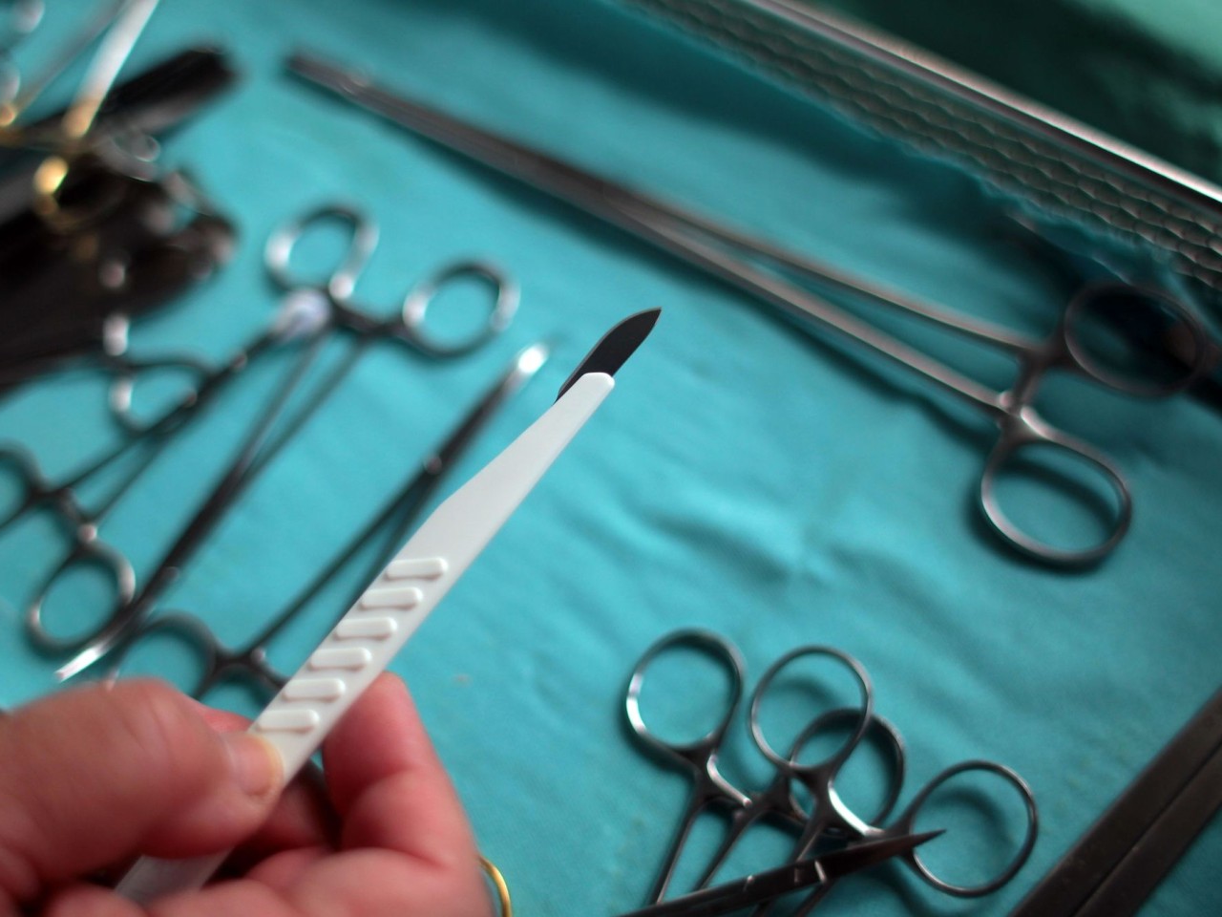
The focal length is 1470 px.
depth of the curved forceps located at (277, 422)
approximately 14.5 inches

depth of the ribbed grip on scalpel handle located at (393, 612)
approximately 9.8 inches

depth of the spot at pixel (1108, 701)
approximately 12.2 inches

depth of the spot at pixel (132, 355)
approximately 14.8 inches

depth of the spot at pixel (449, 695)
approximately 12.9 inches

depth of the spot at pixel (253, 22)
approximately 17.2 inches

